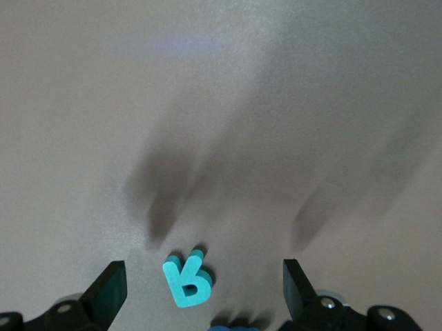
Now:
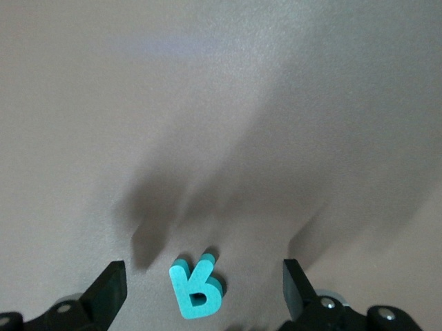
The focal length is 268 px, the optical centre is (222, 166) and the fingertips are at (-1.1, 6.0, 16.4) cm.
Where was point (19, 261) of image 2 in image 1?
[26, 263]
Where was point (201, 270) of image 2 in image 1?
[191, 265]
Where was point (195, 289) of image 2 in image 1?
[186, 281]
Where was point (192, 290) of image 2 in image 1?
[184, 282]
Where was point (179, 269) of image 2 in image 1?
[172, 265]
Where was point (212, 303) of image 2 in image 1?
[202, 292]
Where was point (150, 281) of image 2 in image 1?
[147, 275]
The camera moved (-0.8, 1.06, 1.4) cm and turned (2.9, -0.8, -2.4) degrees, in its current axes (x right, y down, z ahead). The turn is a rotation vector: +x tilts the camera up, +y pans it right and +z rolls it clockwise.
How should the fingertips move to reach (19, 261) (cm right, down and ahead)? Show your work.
Match in image 1: (26, 263)
Lens distortion: small
Without the rotation = (26, 263) rotated by (-2.9, 0.8, 2.4) degrees = (24, 269)
Shift in y = 269 - 261 = 8 px, too small to triangulate
Depth by eye ≈ 16.2 cm
Right of the camera = (x - centre x) · depth / focal length = (19 - 222) · 16.2 / 268 = -12.3 cm
Down from the camera = (y - centre y) · depth / focal length = (261 - 166) · 16.2 / 268 = 5.7 cm
From the fingertips = (right, down, depth) - fingertips = (-12.3, 5.7, 16.2) - (-1.1, 6.0, 16.4) = (-11.2, -0.3, -0.2) cm
Between the fingers? no
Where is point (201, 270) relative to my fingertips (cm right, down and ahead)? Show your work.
Match in image 1: (191, 265)
Lens distortion: small, but the point shifts too little to triangulate reliably
Depth by eye ≈ 14.6 cm
Right of the camera = (x - centre x) · depth / focal length = (201 - 222) · 14.6 / 268 = -1.1 cm
Down from the camera = (y - centre y) · depth / focal length = (270 - 166) · 14.6 / 268 = 5.7 cm
From the fingertips = (right, down, depth) - fingertips = (-1.1, 5.7, 14.6) - (-1.1, 6.0, 16.4) = (0.0, -0.3, -1.8) cm
Between the fingers? yes
